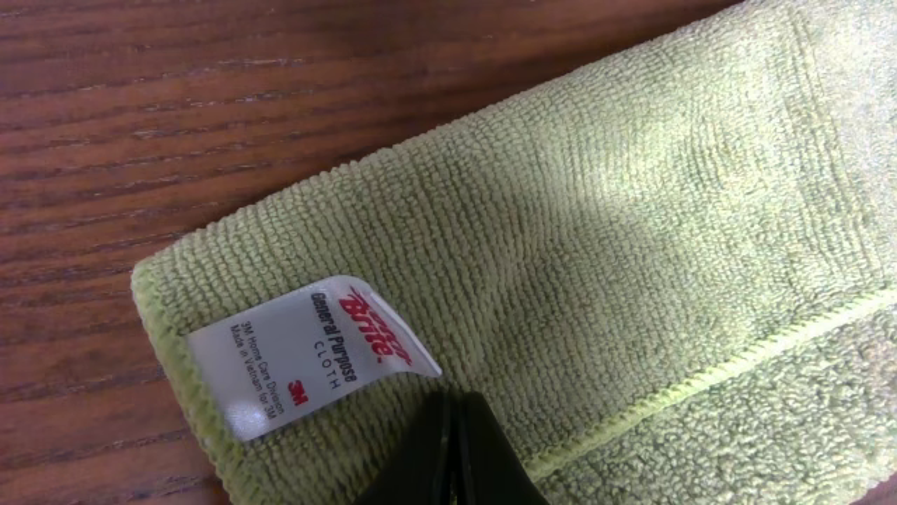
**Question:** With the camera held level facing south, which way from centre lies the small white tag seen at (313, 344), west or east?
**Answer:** east

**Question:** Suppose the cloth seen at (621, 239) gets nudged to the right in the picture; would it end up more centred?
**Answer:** no

